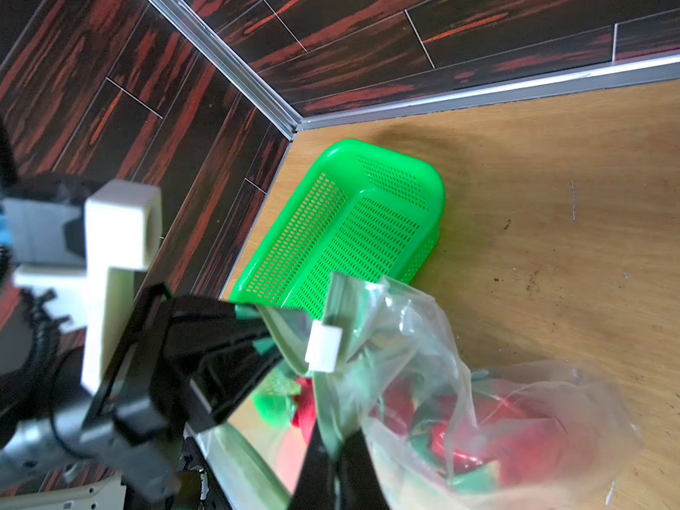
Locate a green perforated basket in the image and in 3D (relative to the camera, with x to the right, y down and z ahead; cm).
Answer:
(356, 150), at (2.5, -15.6, 45.7)

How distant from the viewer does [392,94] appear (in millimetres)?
588

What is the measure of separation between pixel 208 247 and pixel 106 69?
400mm

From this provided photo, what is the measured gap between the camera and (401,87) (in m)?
0.56

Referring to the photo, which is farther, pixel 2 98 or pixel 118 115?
pixel 118 115

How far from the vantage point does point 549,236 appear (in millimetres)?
340

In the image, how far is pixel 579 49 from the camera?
381 millimetres

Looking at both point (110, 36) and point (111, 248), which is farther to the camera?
point (110, 36)

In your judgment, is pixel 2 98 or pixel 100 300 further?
pixel 2 98

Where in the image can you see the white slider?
(322, 349)

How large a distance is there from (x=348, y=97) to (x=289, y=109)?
21.9cm

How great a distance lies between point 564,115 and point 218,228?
28.98 inches

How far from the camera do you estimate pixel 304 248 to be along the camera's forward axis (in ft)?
1.77

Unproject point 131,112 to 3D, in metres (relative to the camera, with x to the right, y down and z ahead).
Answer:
(-0.441, -0.281, 0.579)

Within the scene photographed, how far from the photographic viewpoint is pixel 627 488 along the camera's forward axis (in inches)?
9.62

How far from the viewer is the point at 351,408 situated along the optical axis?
0.09 meters

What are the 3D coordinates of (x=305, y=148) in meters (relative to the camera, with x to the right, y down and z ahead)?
(-0.088, -0.251, 0.716)

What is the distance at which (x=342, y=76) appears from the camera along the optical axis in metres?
0.59

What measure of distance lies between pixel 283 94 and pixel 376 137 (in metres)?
0.33
